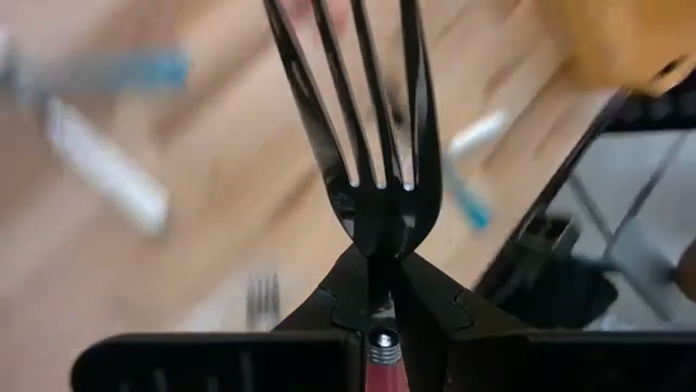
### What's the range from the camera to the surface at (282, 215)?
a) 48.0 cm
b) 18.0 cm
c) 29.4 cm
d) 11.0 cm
c

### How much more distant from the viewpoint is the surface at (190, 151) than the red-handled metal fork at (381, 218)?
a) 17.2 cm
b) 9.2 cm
a

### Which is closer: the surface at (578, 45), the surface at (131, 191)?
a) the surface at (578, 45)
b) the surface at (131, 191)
b

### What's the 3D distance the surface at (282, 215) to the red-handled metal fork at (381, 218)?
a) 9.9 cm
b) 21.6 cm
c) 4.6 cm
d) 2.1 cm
b

